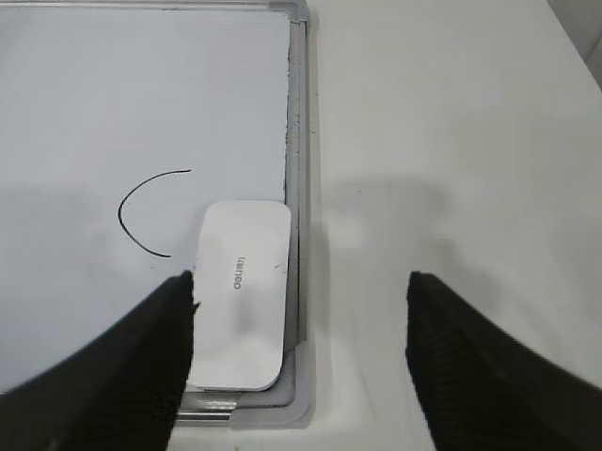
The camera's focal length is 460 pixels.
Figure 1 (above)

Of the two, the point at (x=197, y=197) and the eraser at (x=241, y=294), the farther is the point at (x=197, y=197).
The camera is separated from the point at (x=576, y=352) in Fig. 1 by 30.8 centimetres.
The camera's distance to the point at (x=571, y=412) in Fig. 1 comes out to 6.4 centimetres.
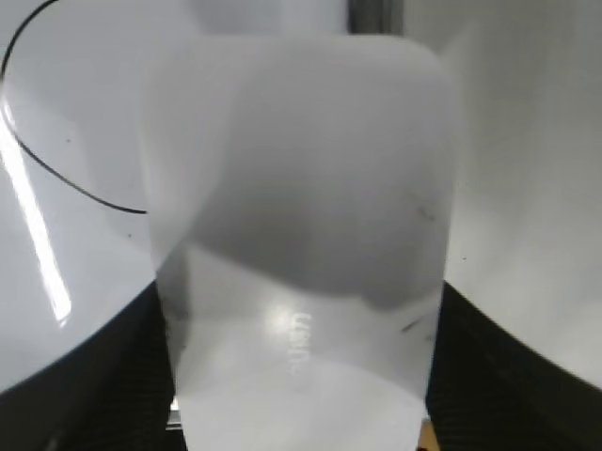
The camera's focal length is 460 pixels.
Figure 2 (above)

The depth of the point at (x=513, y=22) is 16.7 centimetres.
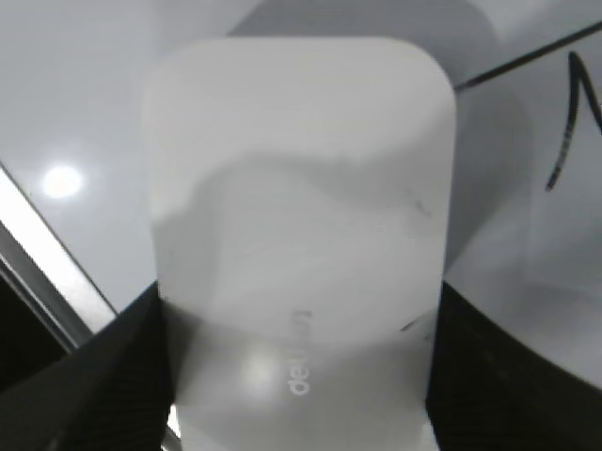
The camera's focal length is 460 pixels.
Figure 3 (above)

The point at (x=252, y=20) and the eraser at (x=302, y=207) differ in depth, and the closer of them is the eraser at (x=302, y=207).
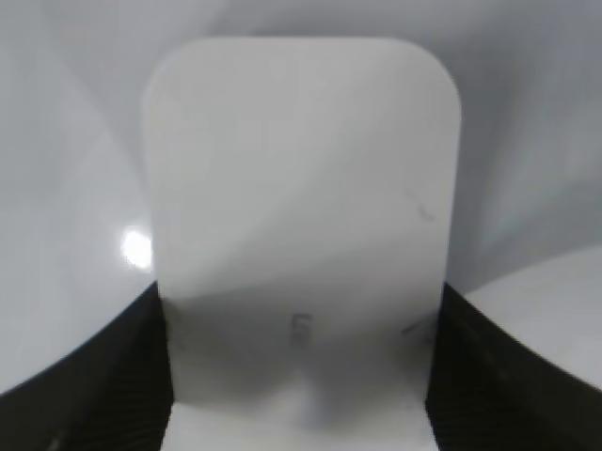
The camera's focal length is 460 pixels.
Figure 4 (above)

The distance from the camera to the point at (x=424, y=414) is 10.6 centimetres.
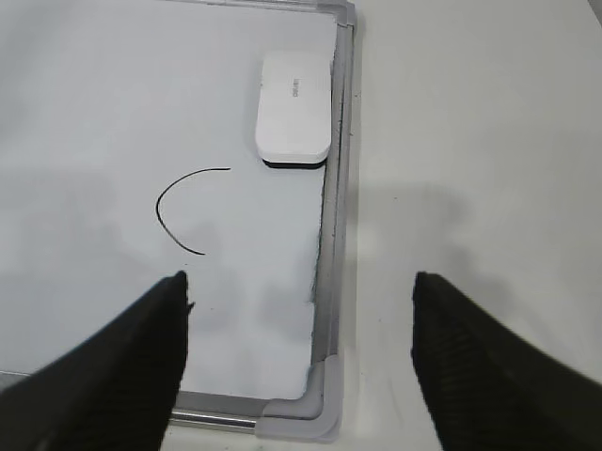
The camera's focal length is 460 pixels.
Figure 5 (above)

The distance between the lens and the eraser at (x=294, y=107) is 38.2 centimetres.
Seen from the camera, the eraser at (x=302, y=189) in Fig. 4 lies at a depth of 9.2 centimetres.
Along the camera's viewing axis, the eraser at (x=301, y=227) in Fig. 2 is 9.1 centimetres out.
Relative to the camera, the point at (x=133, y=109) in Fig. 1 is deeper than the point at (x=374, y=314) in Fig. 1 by 10.2 centimetres.
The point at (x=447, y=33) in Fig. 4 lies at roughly 10.9 centimetres from the camera.
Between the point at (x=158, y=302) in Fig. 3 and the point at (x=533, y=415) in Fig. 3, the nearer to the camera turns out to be the point at (x=533, y=415) in Fig. 3.
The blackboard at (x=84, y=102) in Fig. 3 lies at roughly 12.5 centimetres from the camera.
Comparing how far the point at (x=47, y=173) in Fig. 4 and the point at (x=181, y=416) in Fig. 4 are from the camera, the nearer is the point at (x=181, y=416) in Fig. 4.
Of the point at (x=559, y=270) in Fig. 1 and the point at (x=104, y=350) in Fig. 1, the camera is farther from the point at (x=559, y=270) in Fig. 1.
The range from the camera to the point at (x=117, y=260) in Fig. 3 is 14.0 centimetres.
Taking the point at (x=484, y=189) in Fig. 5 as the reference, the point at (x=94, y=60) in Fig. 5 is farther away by 7.4 centimetres.
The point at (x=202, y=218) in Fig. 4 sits 9.4 centimetres from the camera.
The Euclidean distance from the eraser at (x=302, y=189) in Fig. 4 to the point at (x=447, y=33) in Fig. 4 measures 5.4 centimetres.
